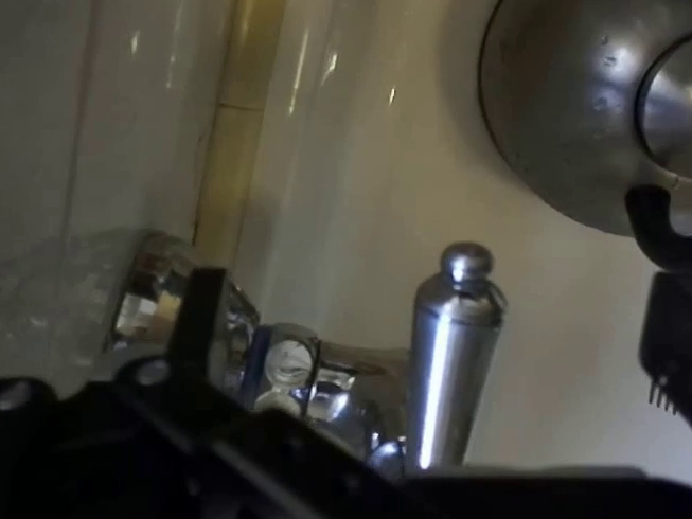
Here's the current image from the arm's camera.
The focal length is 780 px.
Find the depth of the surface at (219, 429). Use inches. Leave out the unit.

3.8

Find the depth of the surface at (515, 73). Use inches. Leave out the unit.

16.9

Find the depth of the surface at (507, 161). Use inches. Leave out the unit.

18.9

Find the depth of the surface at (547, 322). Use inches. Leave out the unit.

22.3

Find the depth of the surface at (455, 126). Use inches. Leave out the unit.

20.5

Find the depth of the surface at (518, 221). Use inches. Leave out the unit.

21.4

